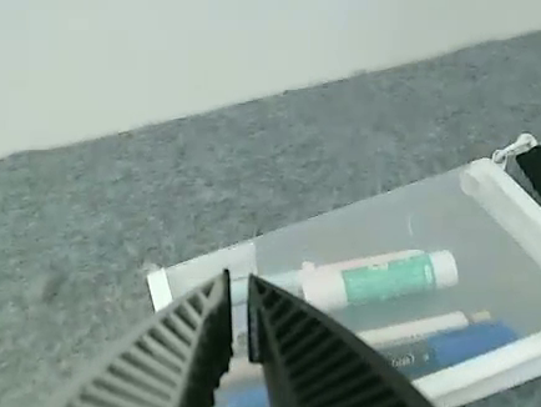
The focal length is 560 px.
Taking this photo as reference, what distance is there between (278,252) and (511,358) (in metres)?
0.13

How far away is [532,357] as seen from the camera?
0.23 metres

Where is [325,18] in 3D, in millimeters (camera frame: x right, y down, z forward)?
(46, -153, 463)

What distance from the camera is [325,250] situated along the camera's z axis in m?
0.30

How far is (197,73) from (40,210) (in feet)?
0.59

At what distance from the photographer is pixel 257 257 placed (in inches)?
11.98

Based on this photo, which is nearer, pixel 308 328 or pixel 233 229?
pixel 308 328

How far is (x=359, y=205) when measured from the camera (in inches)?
12.82

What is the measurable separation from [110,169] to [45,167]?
0.05 metres

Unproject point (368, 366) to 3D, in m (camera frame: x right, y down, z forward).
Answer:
(0.017, 0.028, 0.096)

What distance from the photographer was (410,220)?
312mm

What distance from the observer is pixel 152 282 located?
11.64 inches

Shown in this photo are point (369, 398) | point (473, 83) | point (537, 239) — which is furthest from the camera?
point (473, 83)

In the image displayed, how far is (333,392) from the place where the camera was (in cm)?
9.1

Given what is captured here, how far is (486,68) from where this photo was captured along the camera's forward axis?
1.405ft

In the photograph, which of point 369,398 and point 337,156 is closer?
point 369,398

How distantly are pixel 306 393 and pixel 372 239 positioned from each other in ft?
0.72
